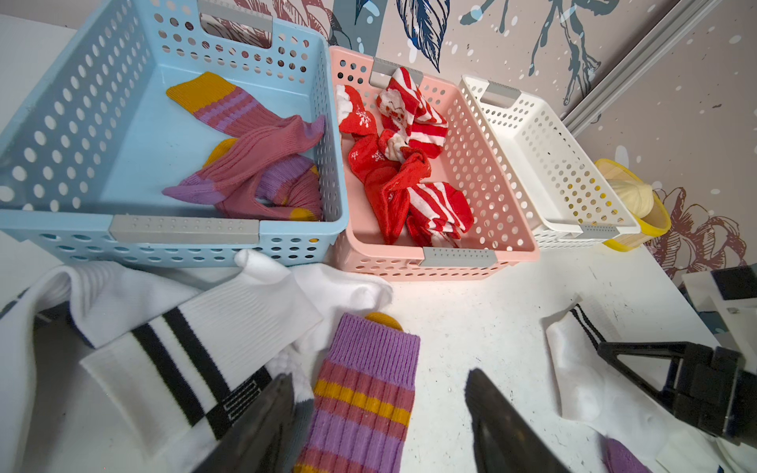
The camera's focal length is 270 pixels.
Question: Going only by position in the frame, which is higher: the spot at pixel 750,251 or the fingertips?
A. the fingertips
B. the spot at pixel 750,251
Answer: B

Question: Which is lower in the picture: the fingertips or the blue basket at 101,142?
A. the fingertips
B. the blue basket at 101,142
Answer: A

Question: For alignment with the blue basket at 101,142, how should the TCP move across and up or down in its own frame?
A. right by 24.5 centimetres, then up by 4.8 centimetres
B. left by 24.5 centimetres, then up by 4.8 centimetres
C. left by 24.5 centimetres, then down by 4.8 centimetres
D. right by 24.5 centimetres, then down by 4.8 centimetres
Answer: B

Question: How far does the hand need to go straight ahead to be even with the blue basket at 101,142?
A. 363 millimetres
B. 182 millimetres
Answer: B

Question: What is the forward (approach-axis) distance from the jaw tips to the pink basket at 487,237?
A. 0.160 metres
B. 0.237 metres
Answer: B

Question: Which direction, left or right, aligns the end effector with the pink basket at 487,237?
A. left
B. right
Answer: B

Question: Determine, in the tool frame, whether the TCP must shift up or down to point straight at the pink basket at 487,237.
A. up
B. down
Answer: B

